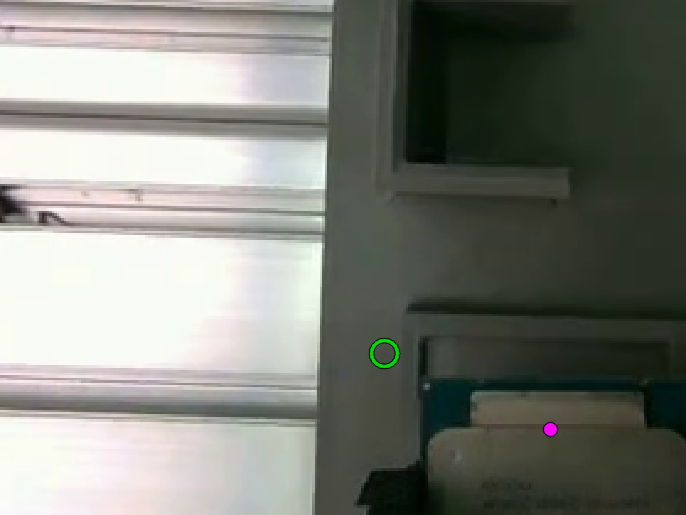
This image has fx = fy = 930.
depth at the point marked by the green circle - 19.7 centimeters.
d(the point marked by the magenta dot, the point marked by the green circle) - 5.6 centimeters.
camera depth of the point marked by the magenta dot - 14.7 centimeters.
